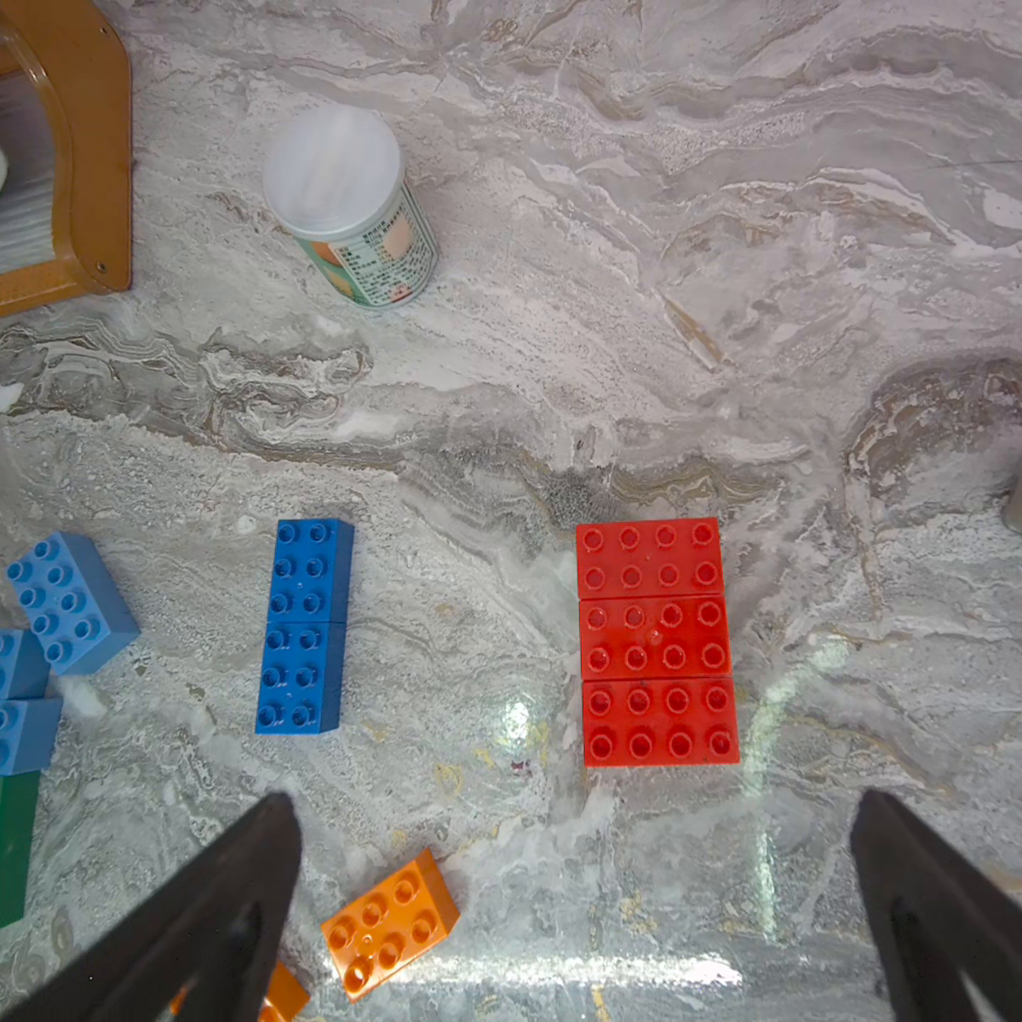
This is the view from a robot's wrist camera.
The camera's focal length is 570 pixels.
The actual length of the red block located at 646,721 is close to 6.3 cm.
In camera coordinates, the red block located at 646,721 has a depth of 23.9 cm.
